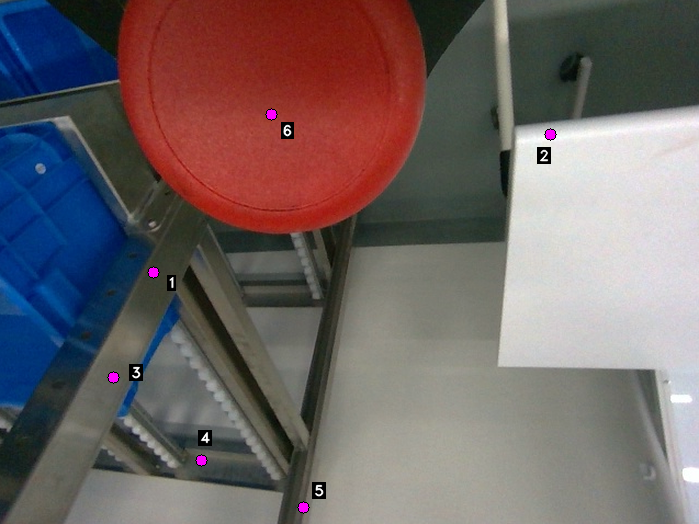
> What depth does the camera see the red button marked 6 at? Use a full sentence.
As far as I can tell, the red button marked 6 is 69 millimeters from the camera.
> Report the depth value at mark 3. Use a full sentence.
Mark 3 lies at roughly 415 millimeters from the camera.
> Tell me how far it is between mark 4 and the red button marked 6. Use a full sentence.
As the crow flies, mark 4 to the red button marked 6 is 1274 millimeters.
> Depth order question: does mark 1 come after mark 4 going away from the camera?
Nope
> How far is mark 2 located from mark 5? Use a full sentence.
The real-world distance between mark 2 and mark 5 is approximately 824 millimeters.
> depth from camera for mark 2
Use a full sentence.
Measured from the camera, mark 2 is 438 millimeters away.
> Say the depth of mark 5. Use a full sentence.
Seen from the camera, mark 5 lies at a depth of 894 millimeters.
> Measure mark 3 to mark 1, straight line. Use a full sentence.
The segment joining mark 3 and mark 1 has a length of 116 millimeters.
